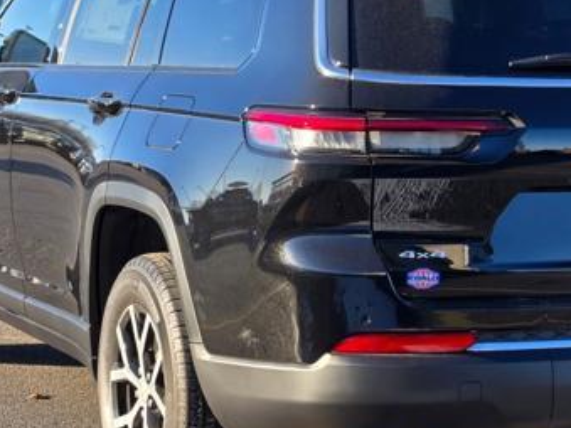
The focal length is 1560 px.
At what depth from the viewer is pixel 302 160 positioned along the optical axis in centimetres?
394

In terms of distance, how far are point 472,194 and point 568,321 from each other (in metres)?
0.44

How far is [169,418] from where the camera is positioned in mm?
4492

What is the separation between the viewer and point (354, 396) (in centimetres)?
398

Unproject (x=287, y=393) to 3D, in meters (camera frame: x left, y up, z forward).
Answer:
(0.00, -0.46, 4.06)

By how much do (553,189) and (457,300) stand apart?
1.28 ft

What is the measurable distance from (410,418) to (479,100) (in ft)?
2.74

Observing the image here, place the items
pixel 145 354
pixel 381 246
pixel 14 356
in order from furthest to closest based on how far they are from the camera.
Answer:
pixel 14 356 → pixel 145 354 → pixel 381 246

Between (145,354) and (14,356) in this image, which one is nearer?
(145,354)

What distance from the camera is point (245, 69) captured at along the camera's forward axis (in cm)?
431

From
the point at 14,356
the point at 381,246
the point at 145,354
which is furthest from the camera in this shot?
the point at 14,356

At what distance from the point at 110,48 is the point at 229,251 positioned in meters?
1.35

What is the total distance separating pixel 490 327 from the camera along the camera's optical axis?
4.02 meters

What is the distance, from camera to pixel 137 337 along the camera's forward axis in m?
4.79

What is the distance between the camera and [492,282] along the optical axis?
3.99 m

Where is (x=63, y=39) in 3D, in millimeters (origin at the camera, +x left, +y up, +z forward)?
(798, 627, 5636)

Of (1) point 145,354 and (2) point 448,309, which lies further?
(1) point 145,354

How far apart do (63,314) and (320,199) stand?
1782 millimetres

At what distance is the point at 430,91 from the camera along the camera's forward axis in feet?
13.0

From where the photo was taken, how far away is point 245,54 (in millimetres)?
4370

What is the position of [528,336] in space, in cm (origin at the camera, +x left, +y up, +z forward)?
(-63, -32, 406)

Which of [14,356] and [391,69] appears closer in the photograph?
[391,69]

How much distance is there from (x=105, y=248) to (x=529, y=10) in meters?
1.65
